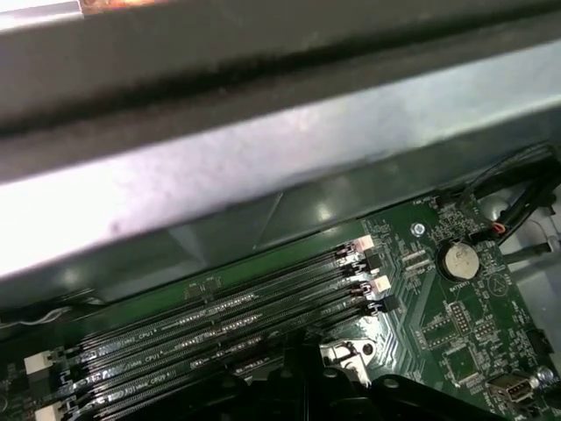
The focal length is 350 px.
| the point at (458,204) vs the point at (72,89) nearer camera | point at (72,89) |
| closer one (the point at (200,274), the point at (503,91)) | point at (503,91) |
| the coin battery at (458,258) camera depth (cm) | 18.7 |
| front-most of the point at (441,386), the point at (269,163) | point at (269,163) |
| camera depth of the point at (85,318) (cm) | 15.8 |
